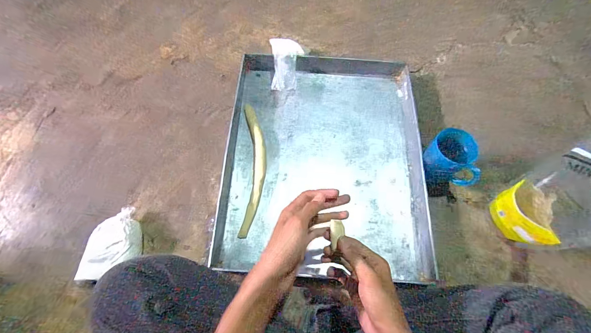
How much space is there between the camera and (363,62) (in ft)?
2.284

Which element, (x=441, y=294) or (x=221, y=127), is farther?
(x=221, y=127)

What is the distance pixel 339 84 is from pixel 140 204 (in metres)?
0.533

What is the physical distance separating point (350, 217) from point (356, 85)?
0.334 metres

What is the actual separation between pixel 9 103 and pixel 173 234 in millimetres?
519

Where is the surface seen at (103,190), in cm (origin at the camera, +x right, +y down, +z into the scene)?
(-40.4, 5.0, 58.0)

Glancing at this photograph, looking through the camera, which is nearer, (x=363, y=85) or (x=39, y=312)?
(x=39, y=312)

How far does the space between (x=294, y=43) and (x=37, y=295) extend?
2.473ft

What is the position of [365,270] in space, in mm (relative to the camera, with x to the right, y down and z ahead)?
(88, 131, 348)

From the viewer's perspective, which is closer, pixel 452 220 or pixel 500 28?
pixel 452 220

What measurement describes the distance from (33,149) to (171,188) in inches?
12.79

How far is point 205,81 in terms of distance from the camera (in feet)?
2.344

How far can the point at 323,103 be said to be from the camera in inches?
26.89

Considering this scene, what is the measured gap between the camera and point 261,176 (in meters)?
0.602

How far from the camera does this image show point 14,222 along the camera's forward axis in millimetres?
542

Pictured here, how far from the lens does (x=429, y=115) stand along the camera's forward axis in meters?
0.679

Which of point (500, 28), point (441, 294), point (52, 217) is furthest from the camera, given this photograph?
point (500, 28)

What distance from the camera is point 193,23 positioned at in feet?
2.513

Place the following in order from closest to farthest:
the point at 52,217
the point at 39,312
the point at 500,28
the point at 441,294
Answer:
the point at 441,294 < the point at 39,312 < the point at 52,217 < the point at 500,28

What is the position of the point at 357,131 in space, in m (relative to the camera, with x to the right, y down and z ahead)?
(0.146, -0.083, 0.657)

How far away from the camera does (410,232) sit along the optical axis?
56.5 cm

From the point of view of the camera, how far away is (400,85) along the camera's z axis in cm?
69.1

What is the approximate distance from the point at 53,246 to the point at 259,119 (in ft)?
1.578
